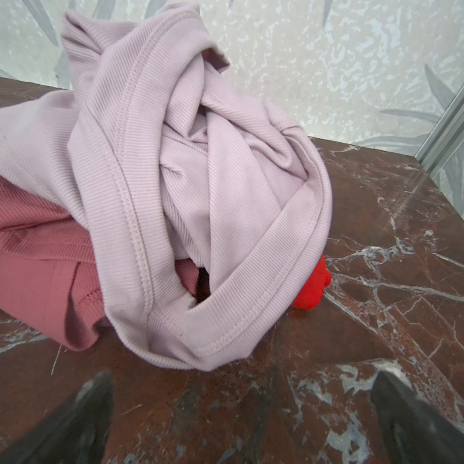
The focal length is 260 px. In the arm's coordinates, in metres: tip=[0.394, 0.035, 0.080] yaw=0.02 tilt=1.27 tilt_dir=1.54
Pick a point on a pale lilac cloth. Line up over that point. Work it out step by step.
Pale lilac cloth: pixel (181, 166)
Spot straight below the gripper: (215, 431)
Gap right in the picture ≈ -0.032 m
Gap up in the picture ≈ 0.089 m
Picture right, in the arm's axes = (cos(yaw), sin(yaw)) = (cos(0.02), sin(0.02)) = (1.000, 0.020)
Picture up, in the arm's axes = (-sin(yaw), cos(yaw)) = (-0.020, 1.000)
Move = gap right × picture right + gap up × picture up = -0.032 × (1.000, 0.020) + 0.089 × (-0.020, 1.000) = (-0.034, 0.088) m
Target = tip + move = (0.394, 0.035) + (-0.034, 0.088) = (0.360, 0.123) m
Length of the move = √((-0.034)² + 0.088²) = 0.094 m
Lined up before the move (within 0.02 m)? 0.094 ≥ 0.02, so no
